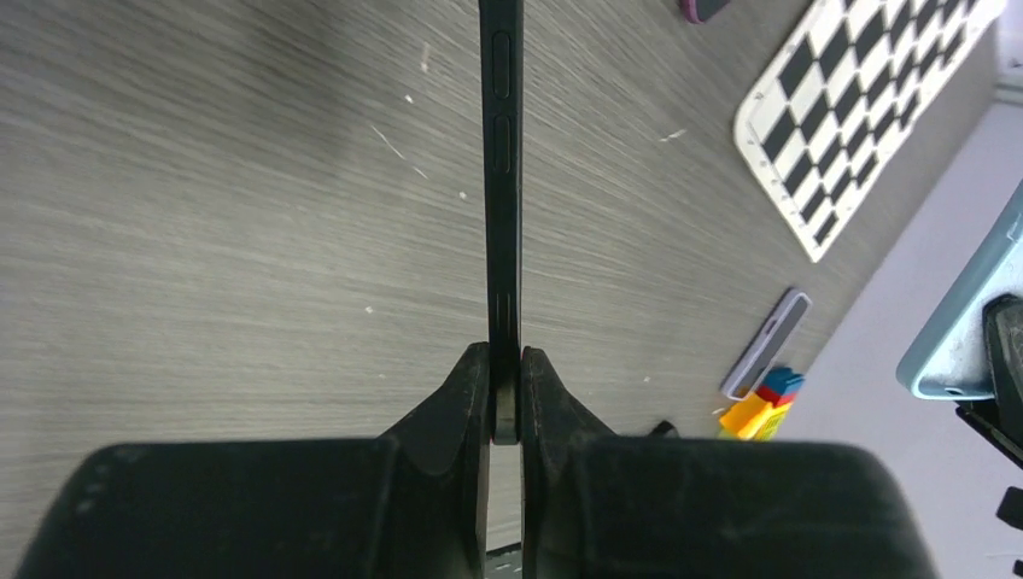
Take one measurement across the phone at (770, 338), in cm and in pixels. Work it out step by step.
Actual span ≈ 15.3 cm
Edge pixels: (731, 397), (803, 292)
Span in pixels = √((803 - 731)² + (397 - 292)²) = 127 px
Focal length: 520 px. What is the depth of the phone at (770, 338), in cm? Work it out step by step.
Distance from the camera = focal length × actual span / span in pixels = 520 × 15.3 / 127 = 62.6 cm
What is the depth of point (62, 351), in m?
0.18
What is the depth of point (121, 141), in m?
0.17
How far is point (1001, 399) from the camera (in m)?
0.24
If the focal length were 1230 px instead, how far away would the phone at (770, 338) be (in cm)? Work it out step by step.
Distance from the camera = focal length × actual span / span in pixels = 1230 × 15.3 / 127 = 148.2 cm
